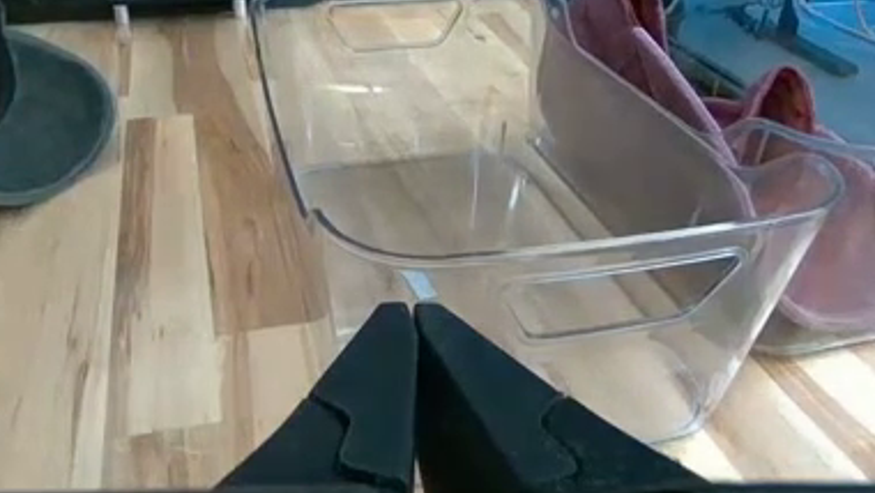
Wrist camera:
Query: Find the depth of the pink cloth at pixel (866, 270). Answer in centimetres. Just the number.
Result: 33.7
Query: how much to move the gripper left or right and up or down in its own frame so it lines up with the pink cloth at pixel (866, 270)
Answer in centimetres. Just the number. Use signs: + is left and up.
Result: (-22.7, -9.1)
